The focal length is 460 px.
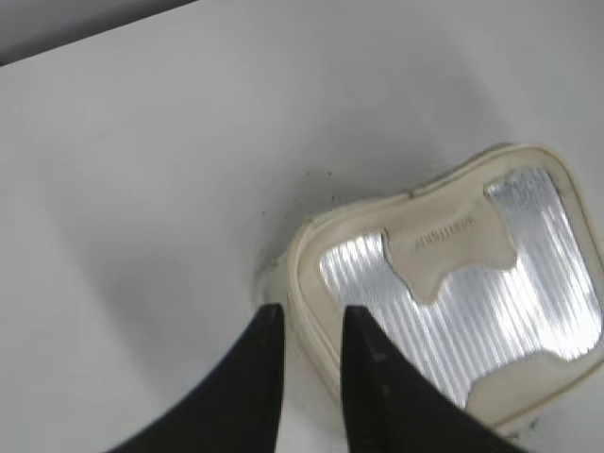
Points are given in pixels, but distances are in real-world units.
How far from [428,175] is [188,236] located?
8.66 inches

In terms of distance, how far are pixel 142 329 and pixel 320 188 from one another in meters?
0.181

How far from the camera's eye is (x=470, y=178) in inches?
10.97

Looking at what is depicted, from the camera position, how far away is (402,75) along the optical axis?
0.444m

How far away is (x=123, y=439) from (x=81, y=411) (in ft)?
0.114

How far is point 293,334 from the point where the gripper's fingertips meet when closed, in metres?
0.125

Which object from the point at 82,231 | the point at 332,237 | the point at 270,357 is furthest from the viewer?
the point at 82,231

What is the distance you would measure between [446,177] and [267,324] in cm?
20.0

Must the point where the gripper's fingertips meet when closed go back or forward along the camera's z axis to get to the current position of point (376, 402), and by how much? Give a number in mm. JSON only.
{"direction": "back", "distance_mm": 43}

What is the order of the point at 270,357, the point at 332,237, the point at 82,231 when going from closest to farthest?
the point at 270,357 < the point at 332,237 < the point at 82,231

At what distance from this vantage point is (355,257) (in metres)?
0.254

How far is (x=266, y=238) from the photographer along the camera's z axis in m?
0.383

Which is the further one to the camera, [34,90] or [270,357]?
[34,90]

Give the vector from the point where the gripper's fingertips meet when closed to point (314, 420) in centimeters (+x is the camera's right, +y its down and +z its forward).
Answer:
(0.7, 12.4, 23.7)

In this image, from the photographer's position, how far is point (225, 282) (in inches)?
14.50

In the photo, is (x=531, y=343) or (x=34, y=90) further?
(x=34, y=90)

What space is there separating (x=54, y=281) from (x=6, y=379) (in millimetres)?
72

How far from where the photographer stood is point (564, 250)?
284 mm

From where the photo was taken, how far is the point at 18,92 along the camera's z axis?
0.373m

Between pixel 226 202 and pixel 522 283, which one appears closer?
pixel 522 283

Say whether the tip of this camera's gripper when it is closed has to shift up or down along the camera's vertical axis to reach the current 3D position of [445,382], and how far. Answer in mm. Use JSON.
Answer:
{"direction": "down", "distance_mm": 57}

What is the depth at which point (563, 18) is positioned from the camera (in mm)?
499

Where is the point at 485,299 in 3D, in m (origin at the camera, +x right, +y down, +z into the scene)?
(0.105, 0.051, 0.267)

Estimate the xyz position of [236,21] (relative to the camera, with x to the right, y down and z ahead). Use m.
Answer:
(-0.060, -0.173, 0.426)

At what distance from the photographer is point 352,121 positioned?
0.423m

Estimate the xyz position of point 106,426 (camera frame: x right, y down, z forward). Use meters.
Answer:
(-0.137, 0.151, 0.329)

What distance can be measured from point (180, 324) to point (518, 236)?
245 mm
